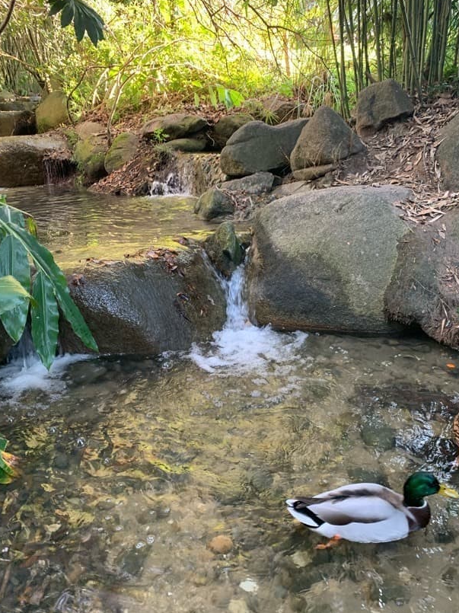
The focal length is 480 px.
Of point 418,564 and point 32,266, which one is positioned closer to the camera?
point 418,564

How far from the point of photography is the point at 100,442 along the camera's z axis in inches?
102

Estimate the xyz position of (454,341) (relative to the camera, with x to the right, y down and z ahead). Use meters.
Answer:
(1.64, 0.26, 3.48)

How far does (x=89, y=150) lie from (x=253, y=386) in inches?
301

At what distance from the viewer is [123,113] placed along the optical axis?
1050cm

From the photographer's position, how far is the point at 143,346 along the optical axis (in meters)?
3.63

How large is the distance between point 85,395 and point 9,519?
1.05 m

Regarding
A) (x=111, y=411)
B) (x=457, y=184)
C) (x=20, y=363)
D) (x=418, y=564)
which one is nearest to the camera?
(x=418, y=564)

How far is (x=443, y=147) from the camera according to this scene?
4.65m

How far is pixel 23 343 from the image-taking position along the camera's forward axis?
3.56m

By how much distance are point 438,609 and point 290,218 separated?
125 inches

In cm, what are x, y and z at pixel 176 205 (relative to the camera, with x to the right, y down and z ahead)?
(-76, -146, 685)

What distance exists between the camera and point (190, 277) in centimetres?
414

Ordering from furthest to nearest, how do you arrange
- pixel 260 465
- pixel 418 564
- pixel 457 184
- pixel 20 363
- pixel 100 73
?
pixel 100 73, pixel 457 184, pixel 20 363, pixel 260 465, pixel 418 564

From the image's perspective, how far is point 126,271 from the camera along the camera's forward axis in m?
3.75

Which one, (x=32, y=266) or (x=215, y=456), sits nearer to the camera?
(x=215, y=456)

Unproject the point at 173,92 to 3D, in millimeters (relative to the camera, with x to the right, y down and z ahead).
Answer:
(-1170, -4500, 10001)

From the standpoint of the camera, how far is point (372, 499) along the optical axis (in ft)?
6.21

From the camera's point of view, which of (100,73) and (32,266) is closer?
(32,266)

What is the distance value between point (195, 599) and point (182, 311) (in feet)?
8.01

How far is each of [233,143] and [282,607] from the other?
6029 millimetres

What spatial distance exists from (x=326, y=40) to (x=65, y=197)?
4.69m

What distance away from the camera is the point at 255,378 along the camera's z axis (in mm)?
3305
